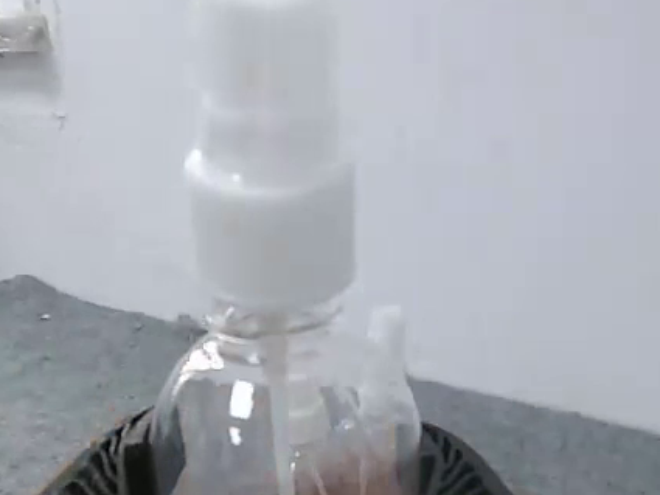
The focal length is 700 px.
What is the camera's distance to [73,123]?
2.123 feet

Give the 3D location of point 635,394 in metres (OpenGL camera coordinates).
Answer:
(0.208, -0.101, -0.482)

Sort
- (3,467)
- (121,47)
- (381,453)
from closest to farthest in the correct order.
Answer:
1. (381,453)
2. (3,467)
3. (121,47)

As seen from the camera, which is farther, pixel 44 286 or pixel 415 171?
pixel 44 286

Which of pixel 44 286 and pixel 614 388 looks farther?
pixel 44 286

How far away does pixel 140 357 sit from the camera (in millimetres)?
589

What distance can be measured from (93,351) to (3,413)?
111 mm

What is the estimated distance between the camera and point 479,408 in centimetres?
50.1

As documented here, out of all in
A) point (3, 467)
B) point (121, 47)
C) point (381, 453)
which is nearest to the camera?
point (381, 453)

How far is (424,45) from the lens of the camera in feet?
1.572

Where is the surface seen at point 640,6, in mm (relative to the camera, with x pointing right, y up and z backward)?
(179, 138, -421)

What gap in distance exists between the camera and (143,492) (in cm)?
11.1

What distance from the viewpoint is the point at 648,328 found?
1.532 ft

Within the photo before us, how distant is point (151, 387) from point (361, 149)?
0.800ft

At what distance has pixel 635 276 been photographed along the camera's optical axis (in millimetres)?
462

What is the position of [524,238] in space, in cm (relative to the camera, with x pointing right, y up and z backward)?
(13.2, 0.6, -48.5)

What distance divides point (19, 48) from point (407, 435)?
0.654 metres

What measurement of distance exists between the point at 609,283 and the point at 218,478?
0.415 metres

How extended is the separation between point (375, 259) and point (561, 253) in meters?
0.137

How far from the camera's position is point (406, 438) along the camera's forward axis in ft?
0.370

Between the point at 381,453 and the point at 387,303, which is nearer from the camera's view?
the point at 381,453

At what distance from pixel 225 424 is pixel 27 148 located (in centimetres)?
65.8

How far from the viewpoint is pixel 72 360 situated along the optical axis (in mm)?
588
